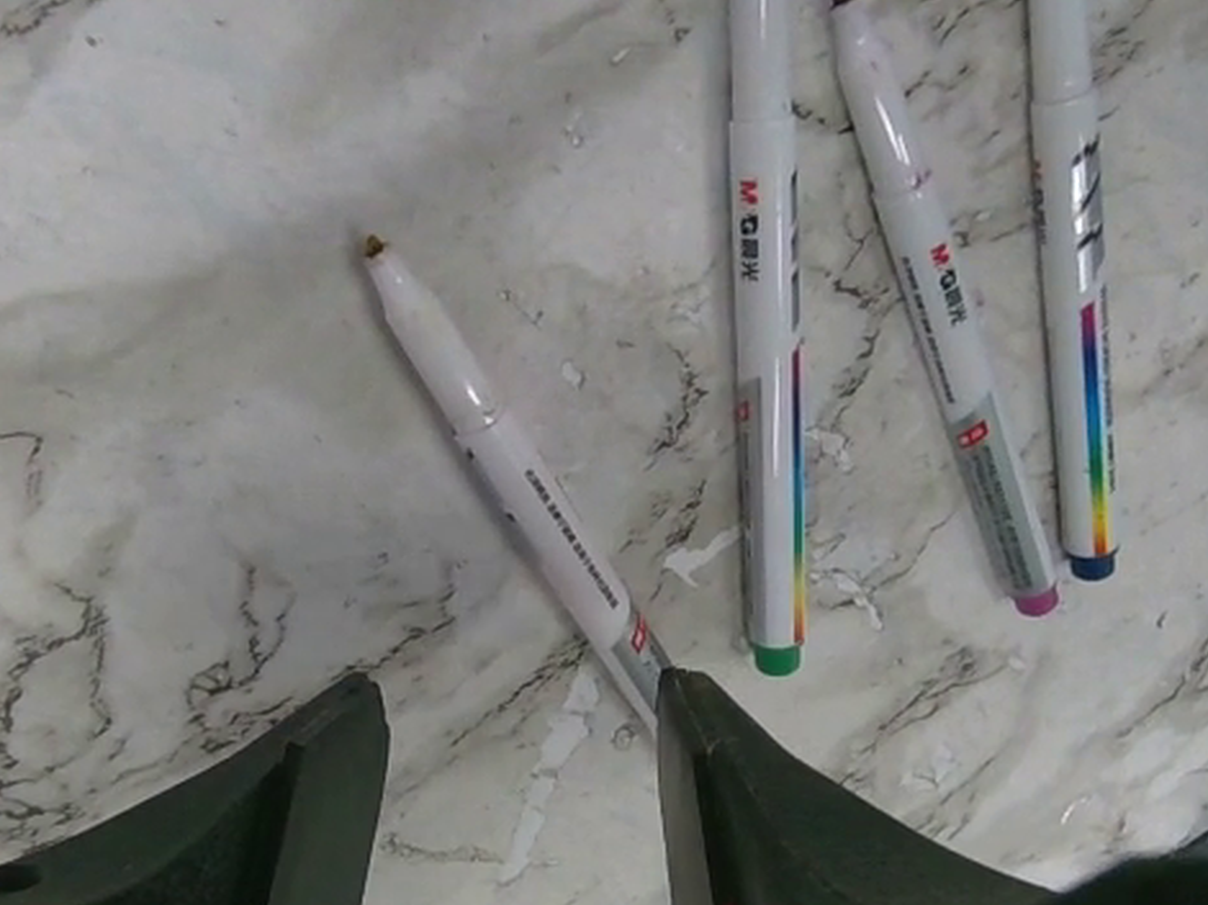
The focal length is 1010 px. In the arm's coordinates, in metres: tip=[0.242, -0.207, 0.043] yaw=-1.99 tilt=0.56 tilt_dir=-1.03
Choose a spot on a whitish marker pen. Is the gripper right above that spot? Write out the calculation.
Whitish marker pen: at (903, 191)
Where the gripper would land: (466, 606)
Offset right in the image ≈ 0.071 m
Offset up in the image ≈ 0.067 m
Image right, in the arm's axes = (cos(yaw), sin(yaw)) = (cos(-1.99), sin(-1.99)) = (-0.407, -0.913)
Image up, in the arm's axes = (-sin(yaw), cos(yaw)) = (0.913, -0.407)
Move = offset right · image right + offset up · image up = 0.071 · (-0.407, -0.913) + 0.067 · (0.913, -0.407) = (0.032, -0.092) m
New position = tip + move = (0.242, -0.207) + (0.032, -0.092) = (0.274, -0.299) m
Length of the move = √(0.032² + (-0.092)²) = 0.097 m
Lined up (within 0.02 m)? 0.097 ≥ 0.02, so no
